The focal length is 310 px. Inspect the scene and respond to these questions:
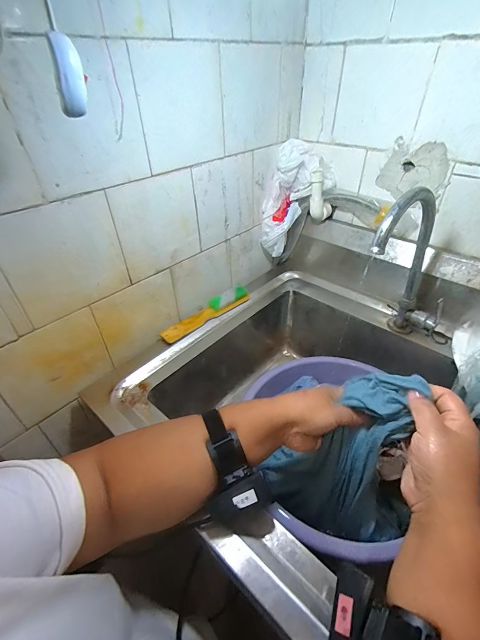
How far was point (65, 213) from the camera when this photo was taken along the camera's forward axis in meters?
0.396

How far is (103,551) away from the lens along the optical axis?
0.324 metres

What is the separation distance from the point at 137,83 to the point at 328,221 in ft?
1.449

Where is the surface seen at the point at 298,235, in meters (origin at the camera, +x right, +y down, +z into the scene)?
(0.134, -0.194, 0.715)

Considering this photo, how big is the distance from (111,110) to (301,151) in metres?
0.371

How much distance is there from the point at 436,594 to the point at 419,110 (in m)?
0.633

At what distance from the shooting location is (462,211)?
53.6 cm

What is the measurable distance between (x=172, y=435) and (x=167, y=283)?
29.5 centimetres

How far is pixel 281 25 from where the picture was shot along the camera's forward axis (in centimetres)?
52.4

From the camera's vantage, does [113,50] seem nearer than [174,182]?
Yes

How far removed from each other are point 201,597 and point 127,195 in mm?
635

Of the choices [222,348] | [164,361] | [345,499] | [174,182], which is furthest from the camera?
[222,348]

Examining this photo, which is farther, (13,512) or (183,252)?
(183,252)

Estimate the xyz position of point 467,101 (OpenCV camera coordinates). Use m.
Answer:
(0.343, -0.329, 0.468)

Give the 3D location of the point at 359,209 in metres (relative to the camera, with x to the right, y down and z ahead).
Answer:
(0.244, -0.226, 0.637)

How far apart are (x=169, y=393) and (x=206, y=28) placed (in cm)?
55.0

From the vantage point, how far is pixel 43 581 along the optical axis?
239 mm

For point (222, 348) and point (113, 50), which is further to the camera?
point (222, 348)

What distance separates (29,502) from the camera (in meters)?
0.254

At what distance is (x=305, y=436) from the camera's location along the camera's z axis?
14.45 inches

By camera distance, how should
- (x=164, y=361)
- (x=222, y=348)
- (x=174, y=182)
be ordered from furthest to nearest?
(x=222, y=348) > (x=164, y=361) > (x=174, y=182)

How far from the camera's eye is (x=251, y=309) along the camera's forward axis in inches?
25.72

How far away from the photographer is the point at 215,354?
23.70 inches
